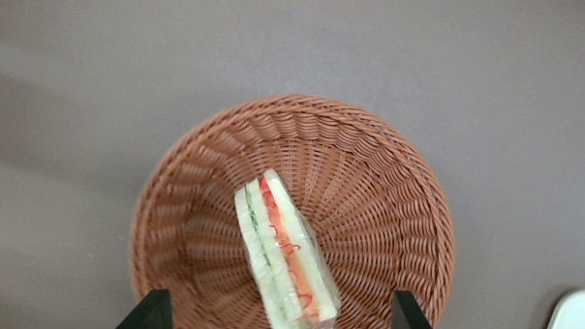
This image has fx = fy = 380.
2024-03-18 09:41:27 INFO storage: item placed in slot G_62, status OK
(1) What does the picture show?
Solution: The picture shows a sandwich lying in a round woven basket on a grey surface, seen from above.
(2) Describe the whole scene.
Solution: A round, reddish-brown woven basket sits on a plain grey surface with a wrapped sandwich inside it. Two dark gripper fingertips show at the bottom edge, and part of a white object is visible at the lower right edge.
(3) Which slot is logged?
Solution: Slot G_62
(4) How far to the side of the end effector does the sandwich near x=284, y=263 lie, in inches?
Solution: 0.4 inches to the left
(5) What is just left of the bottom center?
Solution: It is a sandwich with white bread and green and orange-red fillings.
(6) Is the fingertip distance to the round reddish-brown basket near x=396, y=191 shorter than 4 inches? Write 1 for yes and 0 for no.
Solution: 0
